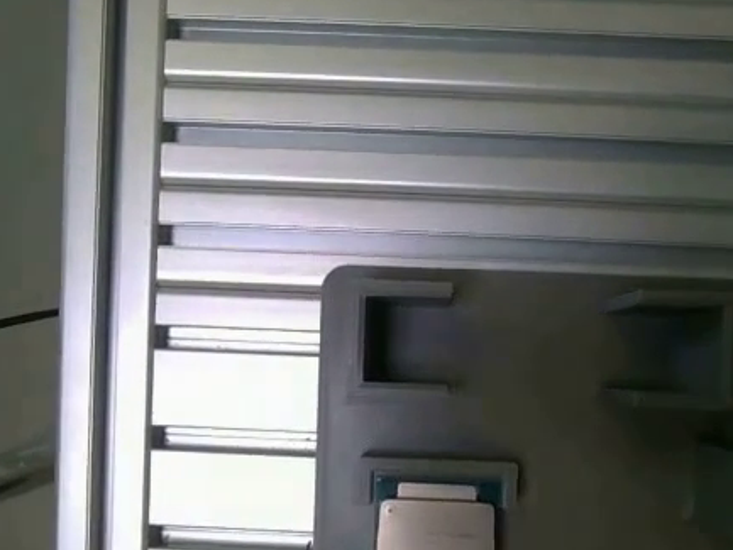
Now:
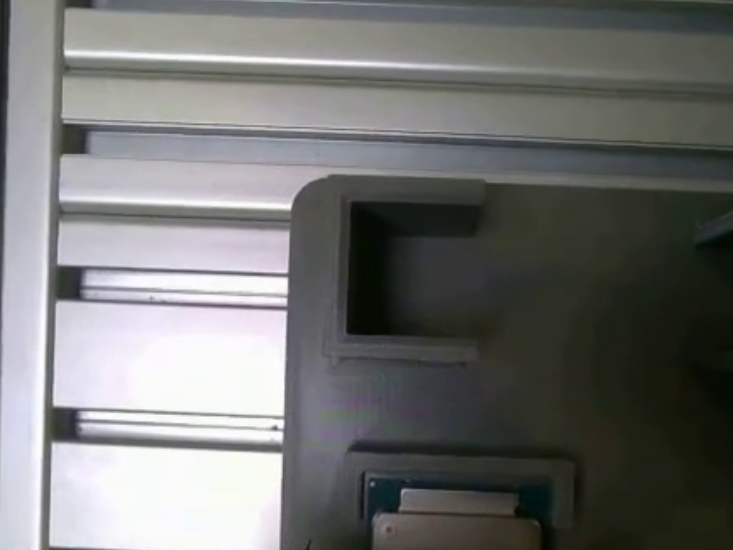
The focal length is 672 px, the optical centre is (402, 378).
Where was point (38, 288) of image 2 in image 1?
[141, 340]
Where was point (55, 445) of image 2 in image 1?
[153, 452]
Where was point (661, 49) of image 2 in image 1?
[582, 173]
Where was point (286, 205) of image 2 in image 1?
[318, 282]
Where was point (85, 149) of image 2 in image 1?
[173, 240]
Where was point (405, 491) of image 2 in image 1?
[401, 484]
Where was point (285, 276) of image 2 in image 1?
[317, 332]
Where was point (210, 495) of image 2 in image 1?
[263, 487]
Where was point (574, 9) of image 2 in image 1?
[521, 143]
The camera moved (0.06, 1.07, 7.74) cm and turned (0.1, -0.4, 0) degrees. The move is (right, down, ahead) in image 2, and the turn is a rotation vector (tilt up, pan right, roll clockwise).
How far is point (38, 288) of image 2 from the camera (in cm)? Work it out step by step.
Match in image 1: (141, 340)
Lens distortion: small
Without the rotation = (141, 340) rotated by (-0.1, 0.4, 0) degrees = (146, 341)
Shift in x = 146 - 38 = 108 px
Pixels from centre = 146 - 402 = -256 px
Depth = (focal length * move right - pixels from centre * move ahead) / shift = (672 * 0.06 - (-256) * 7.74) / 108 = (40.32 - (-1981.44)) / 108 = 2021.76 / 108 = 18.7 cm
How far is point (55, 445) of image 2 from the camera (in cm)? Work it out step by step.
Match in image 1: (153, 452)
Lens distortion: small
Without the rotation = (153, 452) rotated by (-0.1, 0.4, 0) degrees = (158, 453)
Shift in x = 158 - 55 = 103 px
Pixels from centre = 158 - 402 = -244 px
Depth = (focal length * move right - pixels from centre * move ahead) / shift = (672 * 0.06 - (-244) * 7.74) / 103 = (40.32 - (-1888.56)) / 103 = 1928.88 / 103 = 18.7 cm
